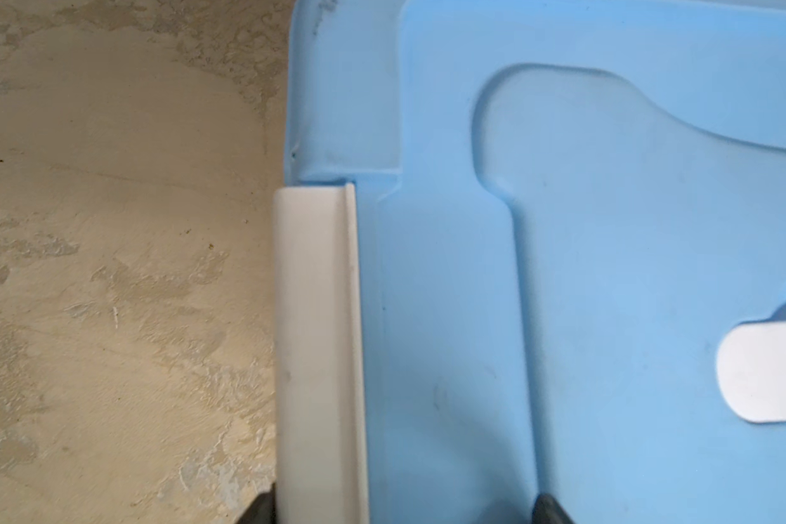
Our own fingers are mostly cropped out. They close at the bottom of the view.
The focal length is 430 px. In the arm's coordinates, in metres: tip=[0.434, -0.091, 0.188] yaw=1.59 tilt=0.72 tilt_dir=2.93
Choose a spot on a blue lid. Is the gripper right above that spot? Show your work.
Blue lid: at (651, 145)
Where the gripper would land: (405, 523)
Gap right in the image ≈ 0.067 m
Gap up in the image ≈ 0.087 m
Image right, in the arm's axes = (cos(yaw), sin(yaw)) = (cos(1.59), sin(1.59)) = (-0.019, 1.000)
Image up, in the arm's axes = (-sin(yaw), cos(yaw)) = (-1.000, -0.019)
Move = gap right × image right + gap up × image up = 0.067 × (-0.019, 1.000) + 0.087 × (-1.000, -0.019) = (-0.088, 0.065) m
Target = tip + move = (0.434, -0.091) + (-0.088, 0.065) = (0.346, -0.026) m
Distance to move = √((-0.088)² + 0.065²) = 0.109 m
Lined up (within 0.02 m)? 0.109 ≥ 0.02, so no
